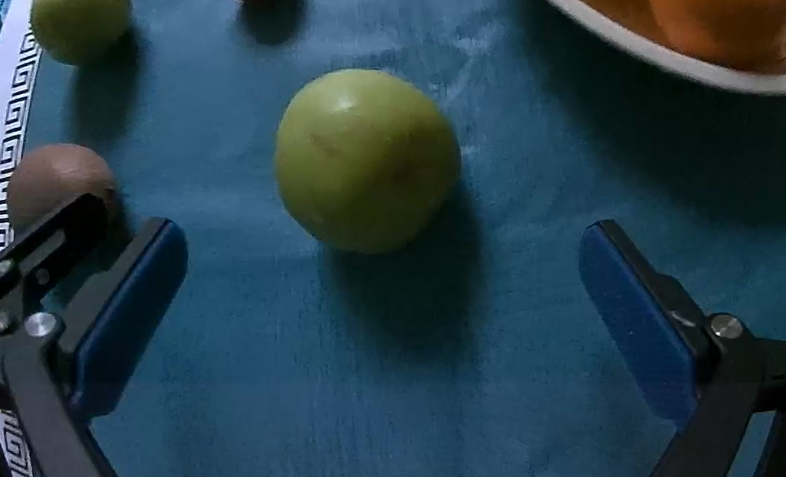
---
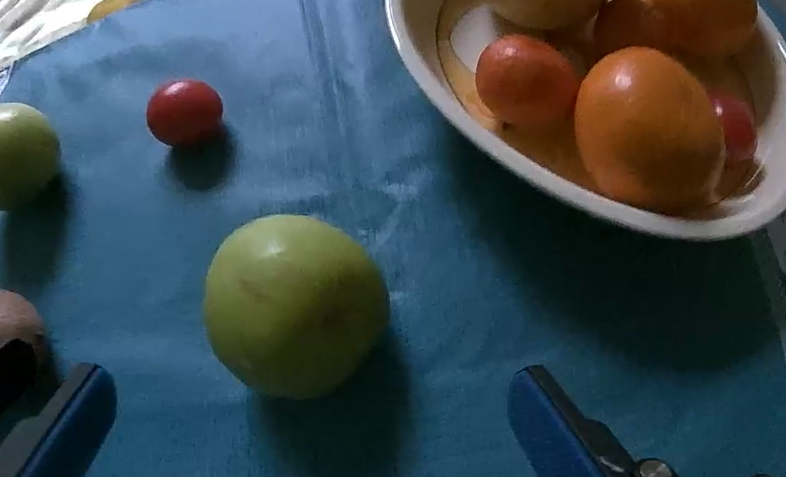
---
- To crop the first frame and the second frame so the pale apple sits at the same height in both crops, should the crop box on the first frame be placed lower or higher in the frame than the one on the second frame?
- higher
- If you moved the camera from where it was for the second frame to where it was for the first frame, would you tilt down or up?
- down
